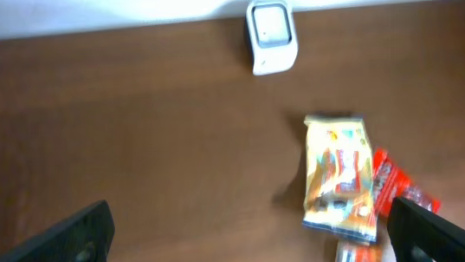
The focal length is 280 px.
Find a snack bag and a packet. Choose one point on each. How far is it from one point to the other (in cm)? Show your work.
Snack bag: pixel (339, 213), depth ≈ 46.0 cm
Packet: pixel (357, 257), depth ≈ 47.5 cm
Gap across the image ≈ 8.7 cm
Depth gap = 47.5 - 46.0 = 1.5 cm
Straight-line distance = sqrt(gap across the image^2 + depth gap^2) = sqrt(8.7^2 + 1.5^2) = 8.8 cm
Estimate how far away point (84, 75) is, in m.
0.52
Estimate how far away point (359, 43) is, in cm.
64.5
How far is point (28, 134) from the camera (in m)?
0.47
